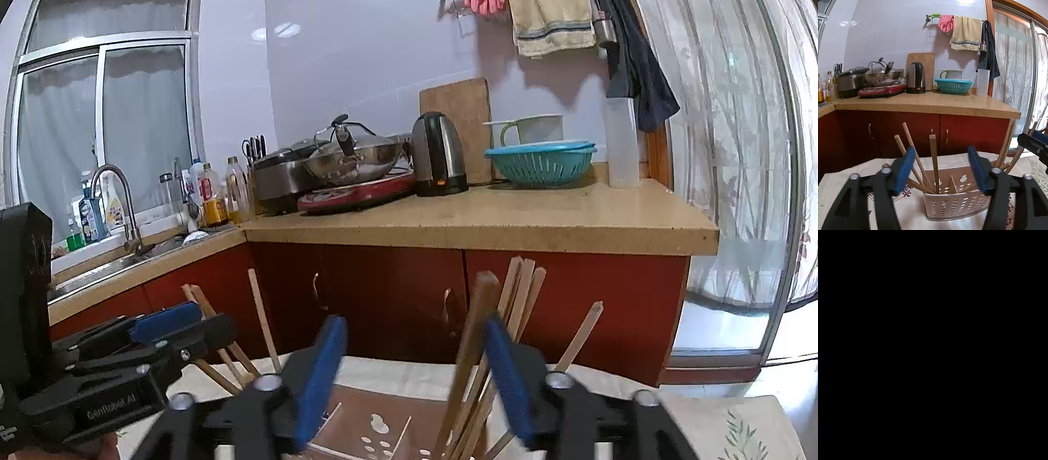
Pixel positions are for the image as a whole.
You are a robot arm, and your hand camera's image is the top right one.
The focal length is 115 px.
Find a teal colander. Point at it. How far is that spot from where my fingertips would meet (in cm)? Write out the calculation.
Where the fingertips would meet: pixel (941, 149), depth ≈ 13.1 cm
Teal colander: pixel (953, 85), depth ≈ 75.9 cm
Forward = object depth - fingertip depth = 75.9 - 13.1 = 62.8 cm
Right of the fingertips ≈ 8.1 cm
Down from the fingertips ≈ -27.0 cm
Distance = √(forward² + right² + down²) = √(62.8² + 8.1² + (-27.0)²) = 68.8 cm
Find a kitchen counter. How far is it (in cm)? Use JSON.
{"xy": [923, 106], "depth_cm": 49.5}
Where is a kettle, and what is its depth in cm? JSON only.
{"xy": [916, 78], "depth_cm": 73.0}
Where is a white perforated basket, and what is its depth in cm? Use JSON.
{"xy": [957, 206], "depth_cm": 17.7}
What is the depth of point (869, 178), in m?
0.07
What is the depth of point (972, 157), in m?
0.10
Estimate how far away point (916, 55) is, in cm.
90.3
